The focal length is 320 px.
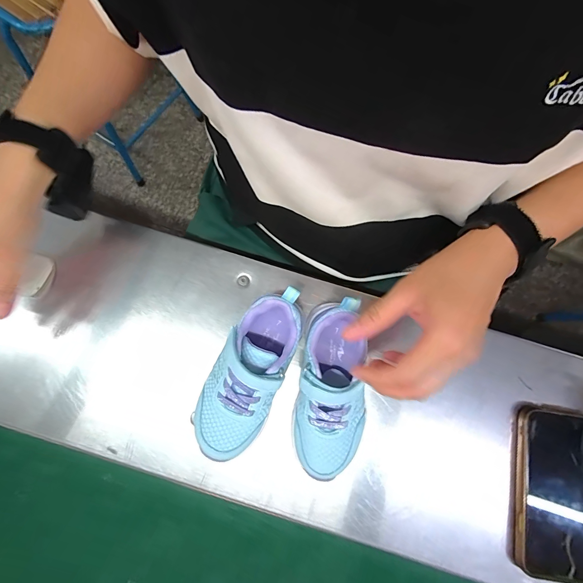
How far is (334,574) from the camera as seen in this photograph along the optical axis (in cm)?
32.5

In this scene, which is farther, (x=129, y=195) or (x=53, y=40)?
(x=129, y=195)

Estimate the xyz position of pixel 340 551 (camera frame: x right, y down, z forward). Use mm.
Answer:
(49, 264, 329)

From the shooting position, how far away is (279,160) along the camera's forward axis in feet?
0.804

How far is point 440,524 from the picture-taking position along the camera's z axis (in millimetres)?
316

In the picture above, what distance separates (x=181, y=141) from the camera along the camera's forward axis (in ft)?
3.925

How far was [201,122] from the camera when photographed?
48.27 inches

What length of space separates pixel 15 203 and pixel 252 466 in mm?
313

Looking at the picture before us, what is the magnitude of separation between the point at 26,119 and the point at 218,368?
263 millimetres

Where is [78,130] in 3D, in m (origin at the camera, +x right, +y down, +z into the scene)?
(-0.194, -0.147, 0.295)

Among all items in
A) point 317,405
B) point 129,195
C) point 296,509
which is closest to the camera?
point 317,405

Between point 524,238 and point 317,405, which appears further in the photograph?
point 317,405

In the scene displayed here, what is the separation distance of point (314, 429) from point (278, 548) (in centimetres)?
15.0

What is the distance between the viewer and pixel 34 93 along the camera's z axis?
0.274 metres

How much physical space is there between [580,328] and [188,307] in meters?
1.281

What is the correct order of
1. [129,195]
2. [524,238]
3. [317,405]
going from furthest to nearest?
1. [129,195]
2. [317,405]
3. [524,238]

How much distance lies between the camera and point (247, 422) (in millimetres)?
292

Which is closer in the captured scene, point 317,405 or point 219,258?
point 317,405

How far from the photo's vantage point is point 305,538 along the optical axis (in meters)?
0.330

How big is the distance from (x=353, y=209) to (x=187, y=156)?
3.595 feet

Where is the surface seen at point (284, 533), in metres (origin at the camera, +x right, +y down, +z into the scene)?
(-0.008, 0.249, 0.333)

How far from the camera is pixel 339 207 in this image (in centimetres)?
27.9

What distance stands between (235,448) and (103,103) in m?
0.344
